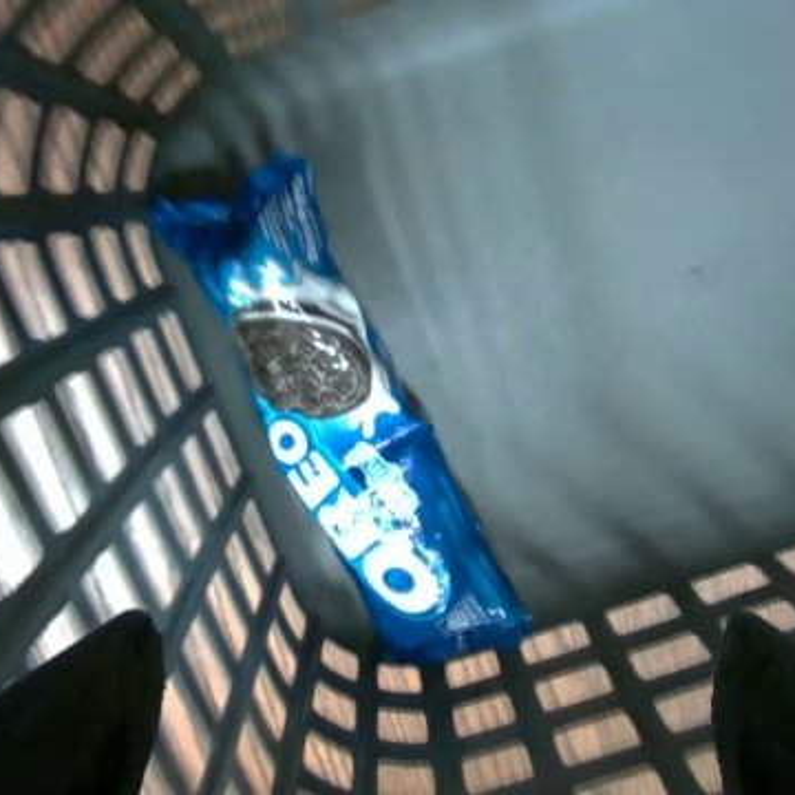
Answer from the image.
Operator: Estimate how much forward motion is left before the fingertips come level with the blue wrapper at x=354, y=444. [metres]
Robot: Estimated 0.13 metres.
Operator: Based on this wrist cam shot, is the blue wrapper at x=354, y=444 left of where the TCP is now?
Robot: Yes.
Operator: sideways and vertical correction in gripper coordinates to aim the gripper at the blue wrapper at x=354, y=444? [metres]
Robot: Move 0.02 metres to the left and 0.04 metres down.
